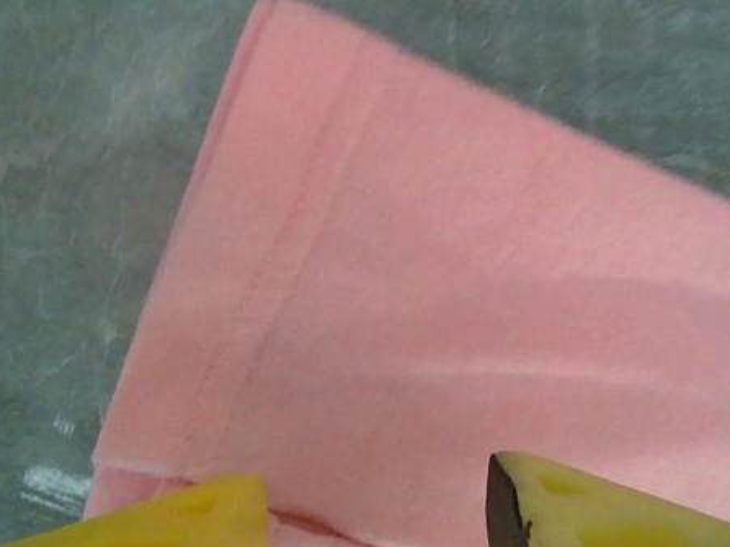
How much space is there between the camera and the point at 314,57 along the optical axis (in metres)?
0.119

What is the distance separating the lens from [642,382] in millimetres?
135

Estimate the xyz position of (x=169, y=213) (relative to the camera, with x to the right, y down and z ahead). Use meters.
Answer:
(-0.037, -0.011, 0.119)

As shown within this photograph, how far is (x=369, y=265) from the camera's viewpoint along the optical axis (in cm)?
12.5

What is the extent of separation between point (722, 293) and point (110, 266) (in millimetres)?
124

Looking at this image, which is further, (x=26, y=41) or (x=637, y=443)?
(x=637, y=443)

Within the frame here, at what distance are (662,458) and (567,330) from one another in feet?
0.118

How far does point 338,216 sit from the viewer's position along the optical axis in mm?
123

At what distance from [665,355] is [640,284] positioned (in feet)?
0.053

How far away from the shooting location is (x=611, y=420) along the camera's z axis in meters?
0.135

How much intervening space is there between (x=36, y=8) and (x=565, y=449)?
133 mm

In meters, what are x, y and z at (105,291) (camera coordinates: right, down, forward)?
(-0.048, 0.003, 0.120)

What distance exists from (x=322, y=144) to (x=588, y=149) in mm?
53

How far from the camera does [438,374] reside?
0.424ft

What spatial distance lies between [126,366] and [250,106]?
0.054 metres

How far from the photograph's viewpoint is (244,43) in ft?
0.385

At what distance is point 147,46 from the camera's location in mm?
115

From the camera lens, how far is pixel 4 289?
0.386ft

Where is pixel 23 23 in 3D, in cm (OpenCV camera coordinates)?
(-6.1, -4.5, 11.2)
